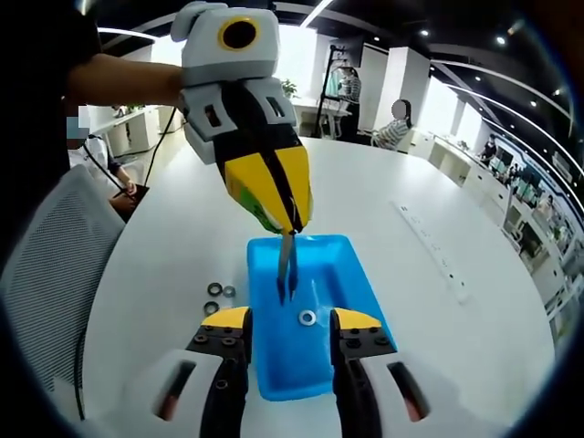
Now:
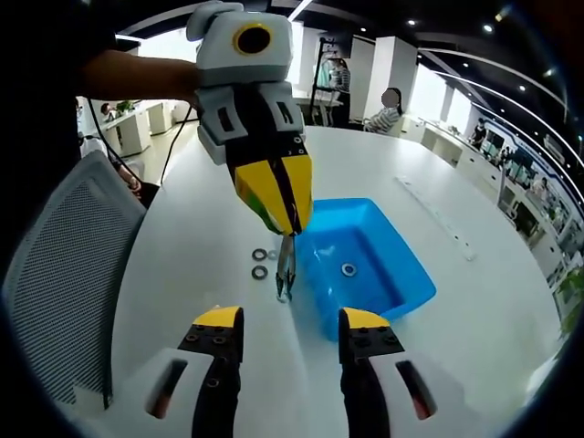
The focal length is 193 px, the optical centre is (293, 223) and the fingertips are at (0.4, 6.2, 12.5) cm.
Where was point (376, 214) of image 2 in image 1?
[349, 254]
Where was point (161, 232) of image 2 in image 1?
[143, 241]
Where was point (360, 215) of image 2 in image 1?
[334, 254]
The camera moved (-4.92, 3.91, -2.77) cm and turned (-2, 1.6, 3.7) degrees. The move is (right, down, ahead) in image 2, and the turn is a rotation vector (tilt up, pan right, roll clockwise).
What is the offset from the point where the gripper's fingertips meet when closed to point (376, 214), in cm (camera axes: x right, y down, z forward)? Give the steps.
In image 1: (349, 254)
Lens distortion: small
Corrected for the turn = (349, 254) rotated by (2, -1.6, -3.7) degrees = (345, 243)
Shift in x = 345 - 376 = -31 px
Pixels from centre = 345 - 293 = 52 px
Depth = (focal length × move right - pixels from centre × move ahead) / shift = (193 × (-4.92) - 52 × (-2.77)) / (-31) = (-949.56 - (-144.04)) / (-31) = -805.52 / (-31) = 26.0 cm
Right of the camera ≈ 12.0 cm
Down from the camera ≈ -1.2 cm
From the fingertips = (right, down, depth) - fingertips = (12.0, -1.2, 26.0) - (0.4, 6.2, 12.5) = (11.6, -7.4, 13.5) cm
If I closed now, would that point be between the fingertips? no
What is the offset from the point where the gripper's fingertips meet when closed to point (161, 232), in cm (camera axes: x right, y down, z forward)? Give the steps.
In image 1: (143, 241)
Lens distortion: too large to triangulate
Estimated depth ≈ 24.8 cm
Right of the camera ≈ -20.2 cm
Down from the camera ≈ 1.4 cm
From the fingertips = (right, down, depth) - fingertips = (-20.2, 1.4, 24.8) - (0.4, 6.2, 12.5) = (-20.6, -4.8, 12.3) cm
If I closed now, would that point be between the fingertips? no
